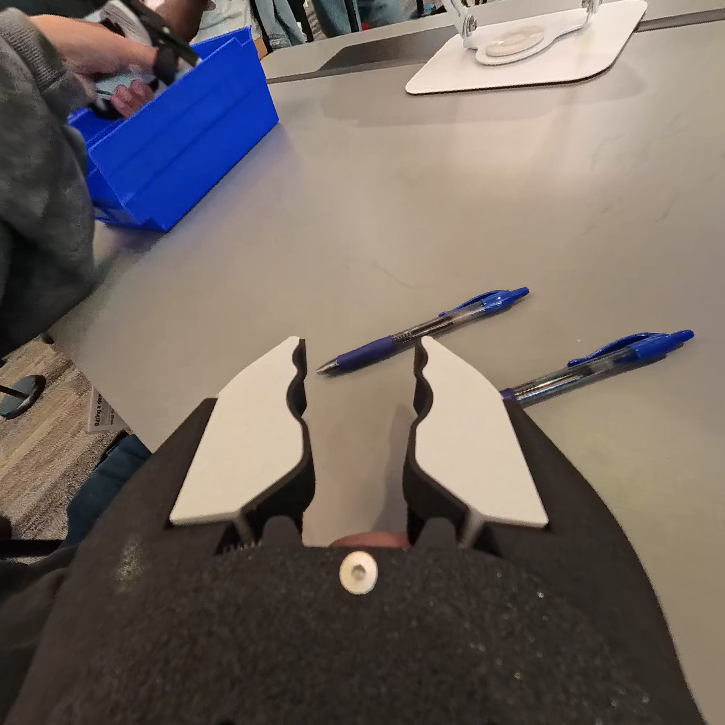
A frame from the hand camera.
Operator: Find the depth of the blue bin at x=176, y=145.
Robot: It's about 36.8 centimeters away.
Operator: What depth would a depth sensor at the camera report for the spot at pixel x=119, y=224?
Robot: 41.7 centimeters.
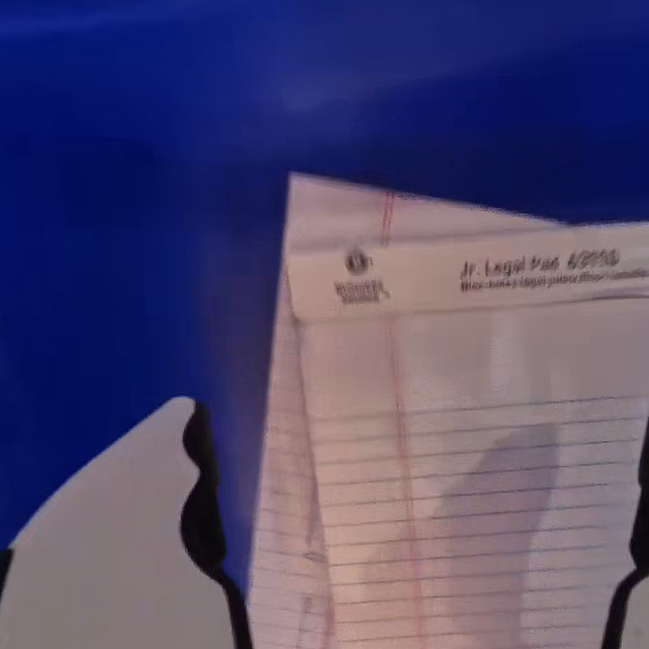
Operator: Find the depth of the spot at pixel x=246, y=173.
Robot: It's about 19.5 centimeters away.
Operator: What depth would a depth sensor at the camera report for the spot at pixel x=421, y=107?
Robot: 16.9 centimeters.
